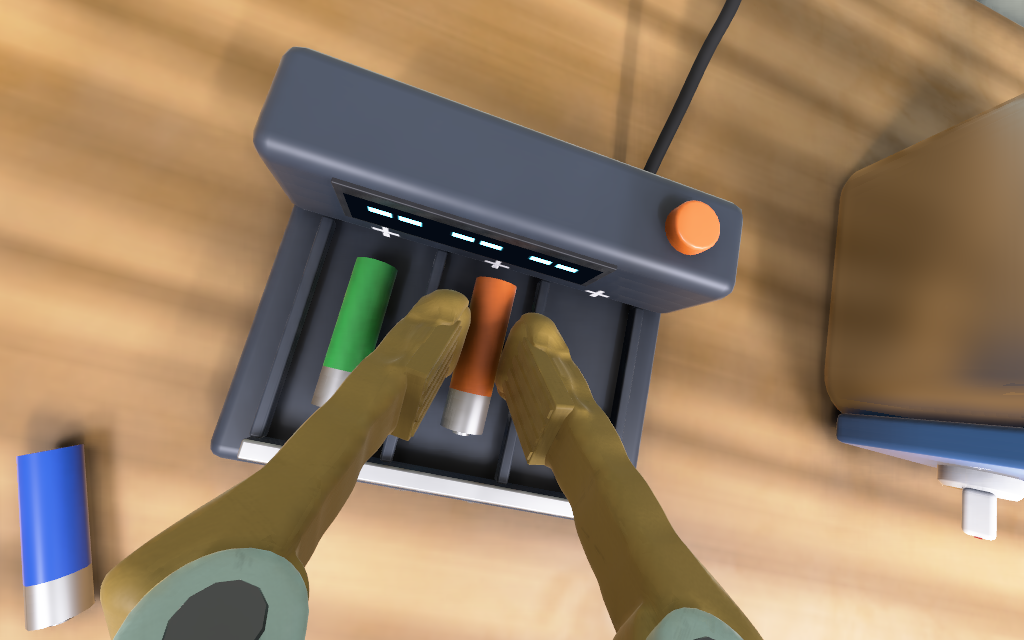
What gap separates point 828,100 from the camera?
23.7 cm

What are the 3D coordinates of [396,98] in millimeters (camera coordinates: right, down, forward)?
(-32, -61, 114)

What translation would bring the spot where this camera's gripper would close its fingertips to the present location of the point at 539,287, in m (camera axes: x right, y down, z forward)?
(0.020, -0.019, 0.020)

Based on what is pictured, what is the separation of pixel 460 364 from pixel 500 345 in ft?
0.046

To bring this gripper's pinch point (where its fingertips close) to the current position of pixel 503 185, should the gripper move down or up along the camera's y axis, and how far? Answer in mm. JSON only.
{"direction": "up", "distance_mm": 45}

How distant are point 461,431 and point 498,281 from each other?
0.048 meters

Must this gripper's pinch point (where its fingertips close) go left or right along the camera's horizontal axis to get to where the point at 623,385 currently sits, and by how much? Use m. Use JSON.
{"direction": "right", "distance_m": 0.052}

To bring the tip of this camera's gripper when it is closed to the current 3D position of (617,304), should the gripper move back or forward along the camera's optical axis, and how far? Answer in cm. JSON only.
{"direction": "forward", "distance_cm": 3.2}

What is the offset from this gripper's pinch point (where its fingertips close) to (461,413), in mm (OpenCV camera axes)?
(-6, 22, -9)

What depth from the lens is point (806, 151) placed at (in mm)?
227

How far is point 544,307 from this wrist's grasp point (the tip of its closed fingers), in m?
0.031

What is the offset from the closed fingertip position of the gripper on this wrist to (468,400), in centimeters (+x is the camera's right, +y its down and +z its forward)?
(-0.4, 1.8, -0.9)

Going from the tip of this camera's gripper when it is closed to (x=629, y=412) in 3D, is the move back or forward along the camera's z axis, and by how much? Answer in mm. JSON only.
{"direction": "forward", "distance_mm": 27}

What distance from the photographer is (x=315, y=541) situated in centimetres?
6.9

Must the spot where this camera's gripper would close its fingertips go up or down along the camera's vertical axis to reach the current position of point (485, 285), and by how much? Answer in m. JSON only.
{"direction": "up", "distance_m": 0.018}

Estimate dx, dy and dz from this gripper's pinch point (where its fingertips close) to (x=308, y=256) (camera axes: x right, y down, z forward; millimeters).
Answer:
(-61, -29, 8)

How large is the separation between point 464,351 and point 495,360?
0.034 ft

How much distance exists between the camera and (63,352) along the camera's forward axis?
13.8 cm

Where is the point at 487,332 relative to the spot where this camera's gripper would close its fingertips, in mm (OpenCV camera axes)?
(2, -3, -6)

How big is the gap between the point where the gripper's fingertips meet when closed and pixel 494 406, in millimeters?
30
